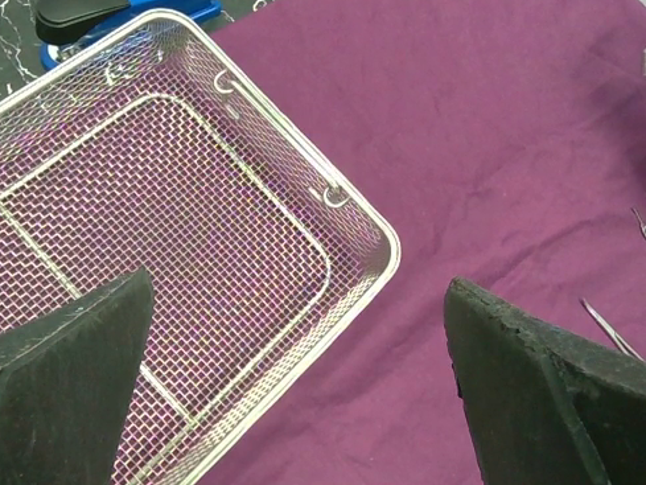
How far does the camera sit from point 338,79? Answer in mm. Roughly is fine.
453 mm.

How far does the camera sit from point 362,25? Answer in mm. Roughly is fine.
473 mm.

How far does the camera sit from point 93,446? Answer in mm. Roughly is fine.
109 mm.

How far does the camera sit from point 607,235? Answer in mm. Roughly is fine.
490 mm.

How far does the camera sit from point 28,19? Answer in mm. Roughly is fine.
392 mm.

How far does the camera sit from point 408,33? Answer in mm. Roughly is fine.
485 mm.

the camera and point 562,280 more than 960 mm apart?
No.

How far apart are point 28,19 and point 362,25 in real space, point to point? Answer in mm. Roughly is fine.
284 mm.

